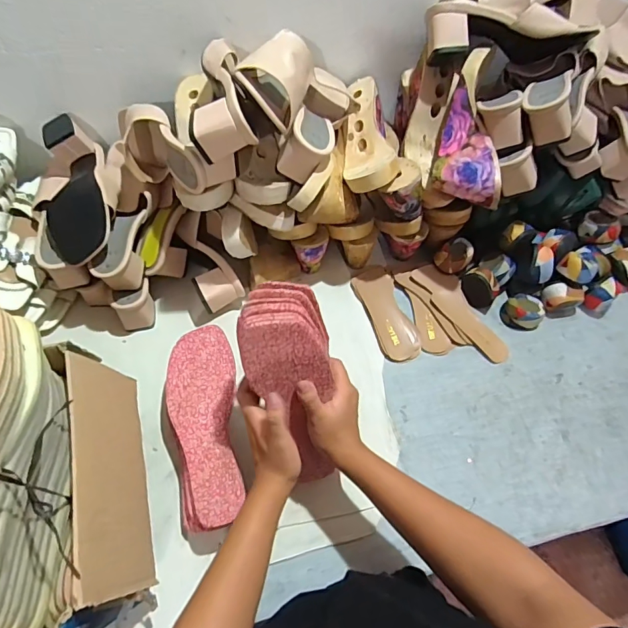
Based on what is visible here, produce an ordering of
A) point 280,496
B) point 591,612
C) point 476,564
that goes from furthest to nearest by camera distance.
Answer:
point 280,496 > point 476,564 > point 591,612

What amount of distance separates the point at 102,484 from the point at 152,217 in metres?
0.386

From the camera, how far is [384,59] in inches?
26.51

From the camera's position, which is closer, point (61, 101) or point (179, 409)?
point (179, 409)

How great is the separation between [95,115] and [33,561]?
1.909 ft

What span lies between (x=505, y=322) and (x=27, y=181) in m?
0.795

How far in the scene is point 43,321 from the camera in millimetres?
638

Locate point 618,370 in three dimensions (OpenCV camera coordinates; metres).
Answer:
(0.475, 0.088, 0.673)

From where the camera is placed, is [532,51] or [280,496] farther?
[532,51]

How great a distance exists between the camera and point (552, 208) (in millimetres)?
719

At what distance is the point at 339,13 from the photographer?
0.601 meters

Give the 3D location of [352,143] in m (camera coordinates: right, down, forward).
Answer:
(0.058, -0.257, 0.654)

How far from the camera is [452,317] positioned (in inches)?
27.76

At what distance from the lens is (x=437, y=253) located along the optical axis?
0.721m

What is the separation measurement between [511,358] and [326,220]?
14.28 inches

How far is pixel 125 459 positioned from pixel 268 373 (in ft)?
0.604

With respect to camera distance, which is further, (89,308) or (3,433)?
(89,308)

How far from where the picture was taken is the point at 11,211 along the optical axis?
2.097 feet

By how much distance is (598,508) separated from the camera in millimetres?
563

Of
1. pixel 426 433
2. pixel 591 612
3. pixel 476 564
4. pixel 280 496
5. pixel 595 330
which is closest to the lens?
pixel 591 612

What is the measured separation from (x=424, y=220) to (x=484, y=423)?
32.7 centimetres

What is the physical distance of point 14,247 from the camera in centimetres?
60.0

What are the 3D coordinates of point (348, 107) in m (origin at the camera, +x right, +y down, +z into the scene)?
(0.052, -0.315, 0.658)
